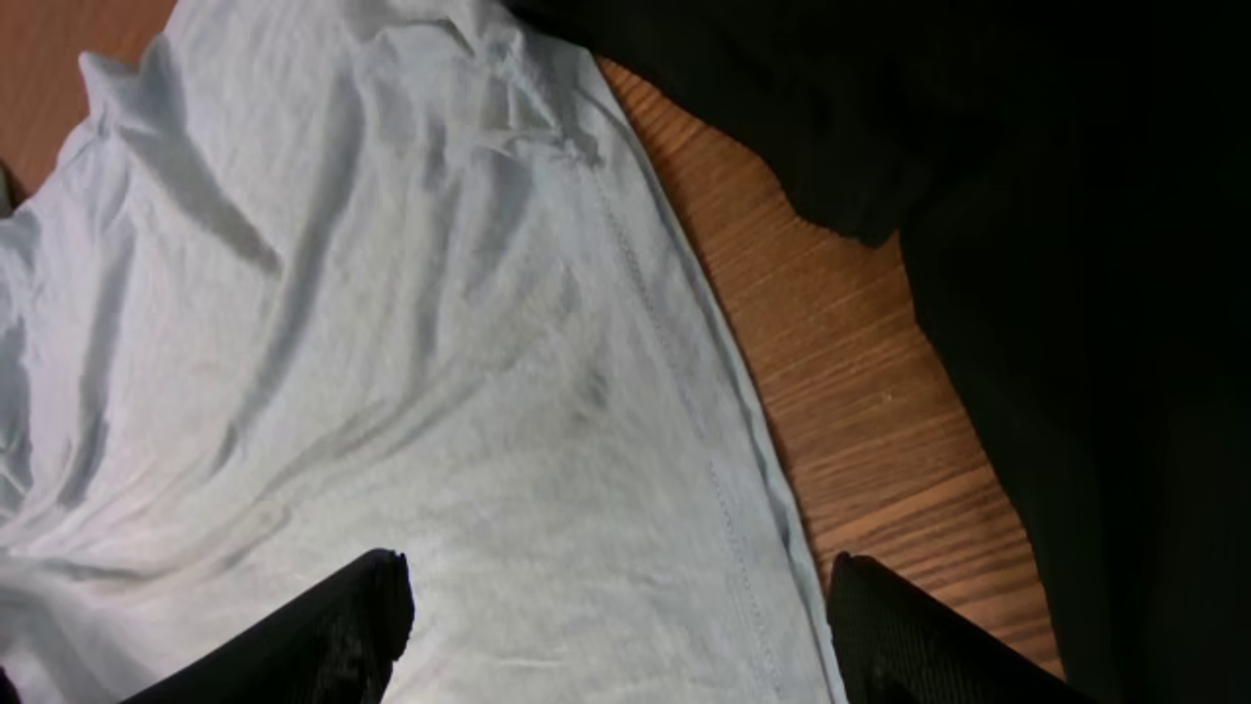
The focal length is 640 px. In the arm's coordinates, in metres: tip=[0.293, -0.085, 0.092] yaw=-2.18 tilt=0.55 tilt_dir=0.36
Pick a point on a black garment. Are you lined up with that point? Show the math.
Black garment: pixel (1019, 130)
Spot straight below the gripper: (779, 429)
Error right in the picture: about 0.053 m
Error up in the picture: about 0.076 m
Picture right, in the arm's axes = (cos(yaw), sin(yaw)) = (cos(-2.18), sin(-2.18)) = (-0.572, -0.820)
Picture up, in the arm's axes = (-sin(yaw), cos(yaw)) = (0.820, -0.572)
Move = error right * picture right + error up * picture up = 0.053 * (-0.572, -0.820) + 0.076 * (0.820, -0.572) = (0.032, -0.087) m
Target = tip + move = (0.293, -0.085) + (0.032, -0.087) = (0.325, -0.172) m
Distance to move = sqrt(0.032^2 + (-0.087)^2) = 0.093 m
Lined up (within 0.02 m)? 0.093 >= 0.02, so no
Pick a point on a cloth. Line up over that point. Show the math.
Cloth: pixel (366, 341)
Spot straight below the gripper: (779, 429)
Error right in the picture: about -0.175 m
Error up in the picture: about 0.016 m
Picture right, in the arm's axes = (cos(yaw), sin(yaw)) = (cos(-2.18), sin(-2.18)) = (-0.572, -0.820)
Picture up, in the arm's axes = (-sin(yaw), cos(yaw)) = (0.820, -0.572)
Move = error right * picture right + error up * picture up = -0.175 * (-0.572, -0.820) + 0.016 * (0.820, -0.572) = (0.113, 0.134) m
Target = tip + move = (0.293, -0.085) + (0.113, 0.134) = (0.406, 0.049) m
Distance to move = sqrt(0.113^2 + 0.134^2) = 0.175 m
Lined up already (within 0.02 m)? 0.175 >= 0.02, so no
